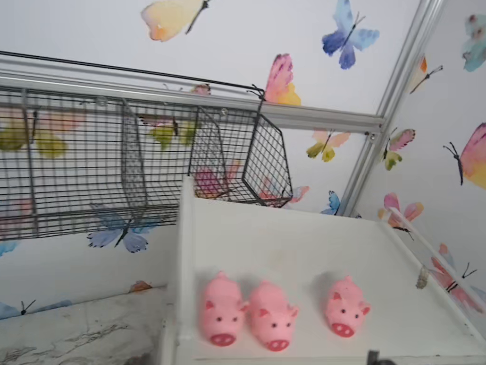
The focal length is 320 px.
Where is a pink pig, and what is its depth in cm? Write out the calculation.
Position in the image: (274, 314)
Opposite edges: (254, 334), (287, 302)
Span in the image = sqrt((287 - 254)**2 + (334 - 302)**2) = 46 px
Physical span ~ 3.2 cm
Distance from the camera = focal length * physical span / span in the image = 320 * 3.2 / 46 = 22.3 cm
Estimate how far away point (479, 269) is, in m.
0.612
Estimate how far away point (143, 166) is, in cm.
52.1
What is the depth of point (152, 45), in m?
0.452
